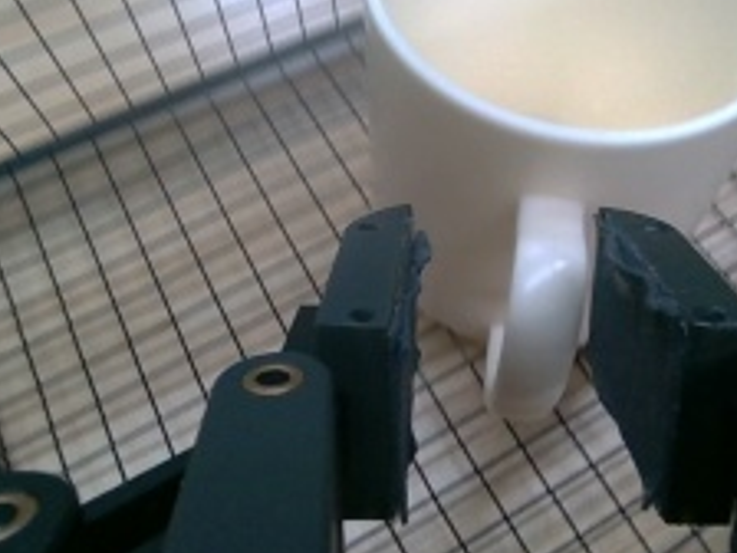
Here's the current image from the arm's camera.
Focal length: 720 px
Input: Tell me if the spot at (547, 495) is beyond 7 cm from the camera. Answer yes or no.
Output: yes
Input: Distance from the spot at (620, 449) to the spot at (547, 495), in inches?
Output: Roughly 0.9 in in a straight line.
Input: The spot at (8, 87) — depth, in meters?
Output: 0.259 m or so.
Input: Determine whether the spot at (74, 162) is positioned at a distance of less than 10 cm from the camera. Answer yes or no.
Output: no
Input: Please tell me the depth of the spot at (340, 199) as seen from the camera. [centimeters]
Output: That's 23.0 cm.
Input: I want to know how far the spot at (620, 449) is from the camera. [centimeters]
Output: I'd say 18.8 cm.
